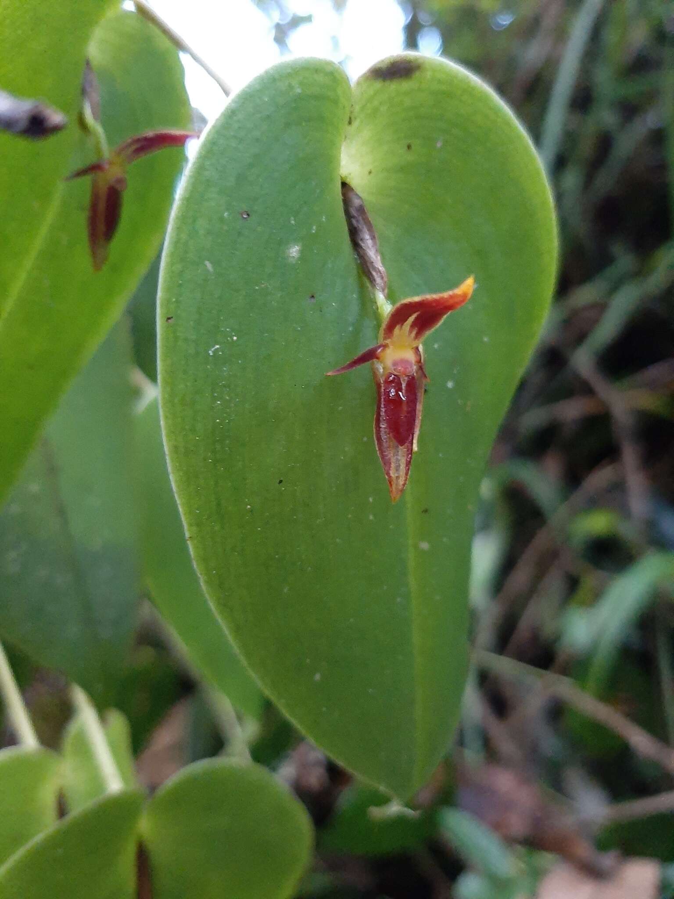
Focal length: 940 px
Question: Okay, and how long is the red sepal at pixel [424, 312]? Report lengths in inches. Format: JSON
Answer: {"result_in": 0.5}

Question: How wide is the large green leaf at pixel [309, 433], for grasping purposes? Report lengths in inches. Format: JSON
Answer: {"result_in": 1.6}

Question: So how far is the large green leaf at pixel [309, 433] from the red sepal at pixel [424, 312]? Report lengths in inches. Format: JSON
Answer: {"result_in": 0.7}

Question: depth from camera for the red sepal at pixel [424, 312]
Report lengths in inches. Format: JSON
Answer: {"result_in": 4.1}

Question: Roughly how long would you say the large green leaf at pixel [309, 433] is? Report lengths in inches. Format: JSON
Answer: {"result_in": 3.2}

